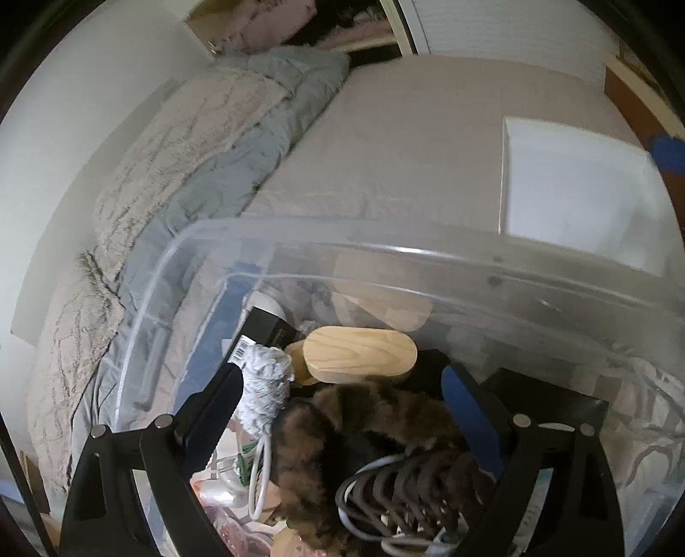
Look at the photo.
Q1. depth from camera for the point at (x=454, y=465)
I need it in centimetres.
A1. 9.4 centimetres

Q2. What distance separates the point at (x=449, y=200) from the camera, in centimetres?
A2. 34.9 centimetres

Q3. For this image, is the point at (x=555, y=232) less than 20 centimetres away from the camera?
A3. no

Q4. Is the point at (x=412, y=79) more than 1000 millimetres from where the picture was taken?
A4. no

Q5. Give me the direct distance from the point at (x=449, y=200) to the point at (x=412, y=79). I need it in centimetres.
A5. 46.3 centimetres

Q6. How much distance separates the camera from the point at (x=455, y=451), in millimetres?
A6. 105 millimetres

